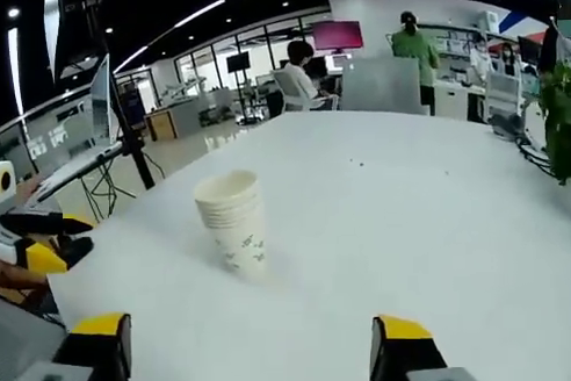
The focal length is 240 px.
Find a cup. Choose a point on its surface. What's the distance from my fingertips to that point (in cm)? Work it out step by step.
Where the fingertips would meet: pixel (270, 299), depth: about 12.8 cm
Cup: pixel (229, 201), depth: about 24.1 cm
Ahead = object depth - fingertip depth = 24.1 - 12.8 = 11.3 cm
Right of the fingertips: about -3.2 cm
Down from the fingertips: about -5.4 cm
Total distance = sqrt(ahead^2 + right^2 + down^2) = sqrt(11.3^2 + (-3.2)^2 + (-5.4)^2) = 12.9 cm
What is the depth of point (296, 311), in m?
0.23
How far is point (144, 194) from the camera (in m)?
0.63
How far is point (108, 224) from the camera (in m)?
0.52
